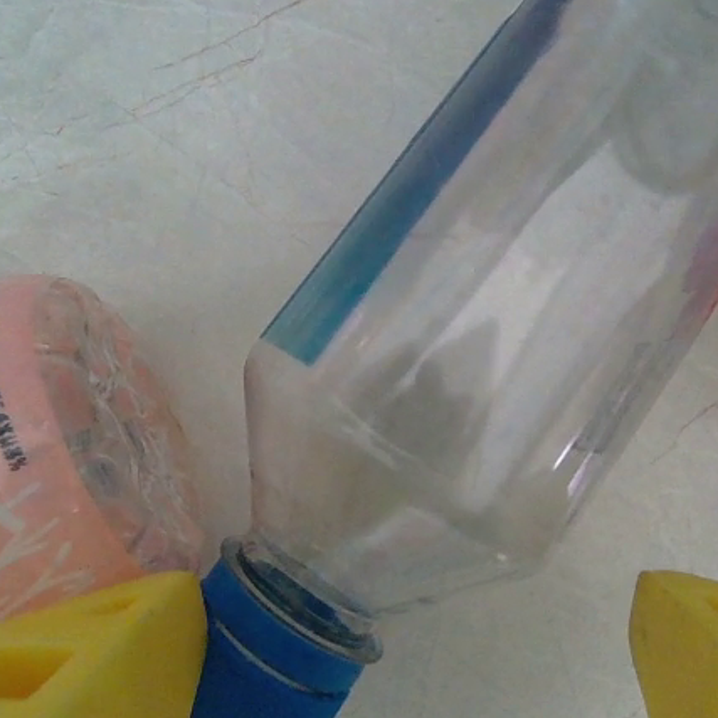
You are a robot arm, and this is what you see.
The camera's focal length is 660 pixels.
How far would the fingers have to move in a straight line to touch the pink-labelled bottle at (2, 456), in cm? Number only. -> 5.7
